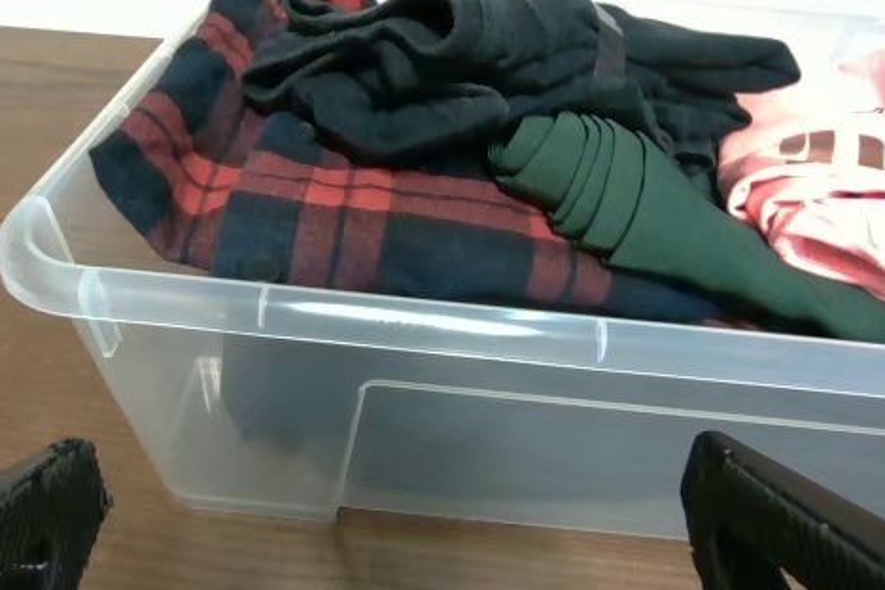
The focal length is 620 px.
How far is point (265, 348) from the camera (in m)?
0.168
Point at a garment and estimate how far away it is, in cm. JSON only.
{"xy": [415, 76], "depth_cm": 20.4}
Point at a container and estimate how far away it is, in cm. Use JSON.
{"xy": [318, 401], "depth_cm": 18.4}
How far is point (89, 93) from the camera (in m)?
0.498
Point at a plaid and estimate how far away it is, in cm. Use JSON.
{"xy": [254, 208], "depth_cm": 20.1}
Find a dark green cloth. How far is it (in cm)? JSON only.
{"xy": [587, 167], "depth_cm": 20.9}
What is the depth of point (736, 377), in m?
0.146
